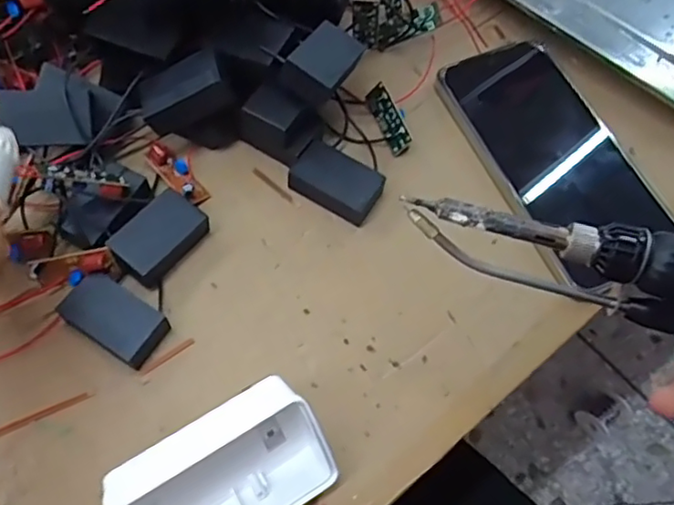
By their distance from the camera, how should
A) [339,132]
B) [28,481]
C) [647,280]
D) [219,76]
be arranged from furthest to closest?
[339,132], [219,76], [28,481], [647,280]

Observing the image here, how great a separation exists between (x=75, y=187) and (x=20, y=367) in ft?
0.315

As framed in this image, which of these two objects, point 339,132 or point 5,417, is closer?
point 5,417

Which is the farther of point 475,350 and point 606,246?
point 475,350

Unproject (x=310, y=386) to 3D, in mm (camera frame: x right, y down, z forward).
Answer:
(-13, 68, 305)

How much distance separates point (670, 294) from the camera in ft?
0.670

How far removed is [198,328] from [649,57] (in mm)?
344

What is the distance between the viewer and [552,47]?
390 millimetres

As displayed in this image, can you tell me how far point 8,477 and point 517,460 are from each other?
956 mm

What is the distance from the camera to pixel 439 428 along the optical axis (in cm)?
30.0

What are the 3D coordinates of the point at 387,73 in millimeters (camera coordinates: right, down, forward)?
(33, -117, 396)

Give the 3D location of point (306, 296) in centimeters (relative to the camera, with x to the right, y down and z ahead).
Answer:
(-1.6, 2.4, 32.3)

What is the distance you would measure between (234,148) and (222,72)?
0.055m

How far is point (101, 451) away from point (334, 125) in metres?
0.220

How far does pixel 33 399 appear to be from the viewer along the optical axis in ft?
0.957

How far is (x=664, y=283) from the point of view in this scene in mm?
202

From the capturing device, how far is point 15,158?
0.277 metres

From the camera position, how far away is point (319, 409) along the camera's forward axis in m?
0.300

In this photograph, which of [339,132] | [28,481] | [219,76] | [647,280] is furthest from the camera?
[339,132]

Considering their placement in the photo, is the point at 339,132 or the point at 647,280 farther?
the point at 339,132

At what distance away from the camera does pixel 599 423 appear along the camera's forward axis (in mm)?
1041

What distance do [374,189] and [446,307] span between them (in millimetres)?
76

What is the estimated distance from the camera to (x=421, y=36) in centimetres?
38.9
